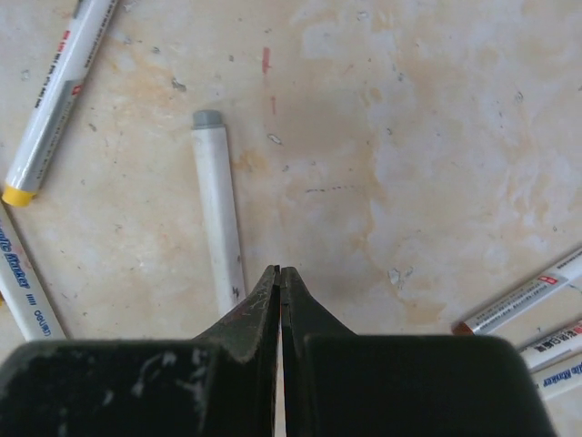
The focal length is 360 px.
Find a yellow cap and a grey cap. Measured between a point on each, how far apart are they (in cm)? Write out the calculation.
Yellow cap: at (16, 198), depth ≈ 13.5 cm
Grey cap: at (205, 118), depth ≈ 14.2 cm
Offset in the image plane ≈ 7.8 cm
Depth offset = 14.2 - 13.5 = 0.7 cm
Distance = √(offset in the image plane² + depth offset²) = √(7.8² + 0.7²) = 7.8 cm
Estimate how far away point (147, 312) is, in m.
0.163
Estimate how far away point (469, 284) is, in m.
0.178
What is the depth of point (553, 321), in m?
0.190
